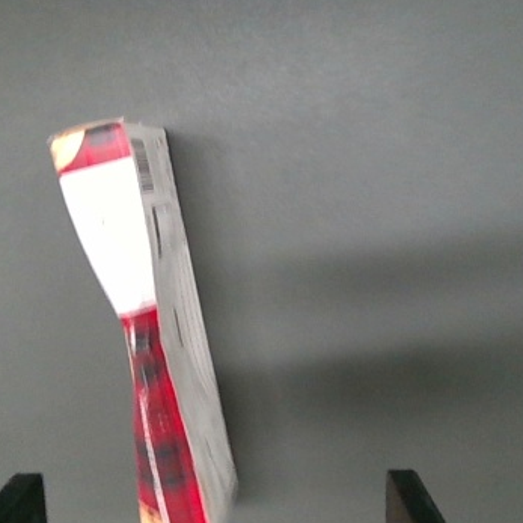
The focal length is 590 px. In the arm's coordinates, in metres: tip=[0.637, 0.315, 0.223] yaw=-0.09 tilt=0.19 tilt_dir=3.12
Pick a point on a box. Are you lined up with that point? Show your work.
Box: pixel (115, 169)
Where the gripper would land: (297, 309)
Offset right in the picture ≈ -0.086 m
Offset up in the picture ≈ 0.088 m
Picture right, in the arm's axes = (cos(yaw), sin(yaw)) = (cos(-0.09), sin(-0.09)) = (0.996, -0.090)
Picture up, in the arm's axes = (-sin(yaw), cos(yaw)) = (0.090, 0.996)
Move = offset right * picture right + offset up * picture up = -0.086 * (0.996, -0.090) + 0.088 * (0.090, 0.996) = (-0.078, 0.095) m
Target = tip + move = (0.637, 0.315) + (-0.078, 0.095) = (0.559, 0.410) m
Length of the move = sqrt((-0.078)^2 + 0.095^2) = 0.123 m
Lined up (within 0.02 m)? 0.123 >= 0.02, so no
